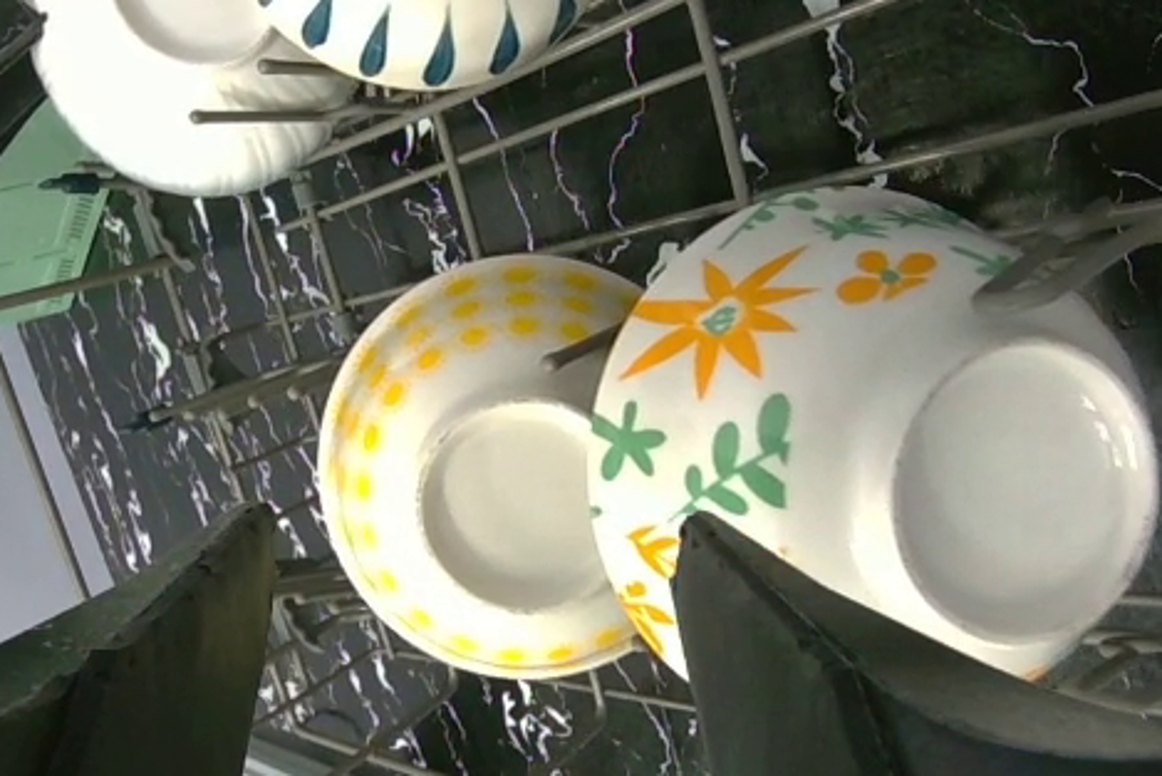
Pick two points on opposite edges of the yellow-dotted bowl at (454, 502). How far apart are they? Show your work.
True span ≈ 10.6 cm
Edge pixels: (473, 669), (479, 263)
Span in pixels = sqrt((479 - 473)^2 + (669 - 263)^2) = 406 px
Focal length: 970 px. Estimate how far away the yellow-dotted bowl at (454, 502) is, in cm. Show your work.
Distance = focal length * true span / span in pixels = 970 * 10.6 / 406 = 25.3 cm
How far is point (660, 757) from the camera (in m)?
0.430
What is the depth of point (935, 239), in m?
0.177
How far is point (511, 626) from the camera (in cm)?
23.9
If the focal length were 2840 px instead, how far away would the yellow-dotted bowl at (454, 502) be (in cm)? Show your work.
Distance = focal length * true span / span in pixels = 2840 * 10.6 / 406 = 74.1 cm
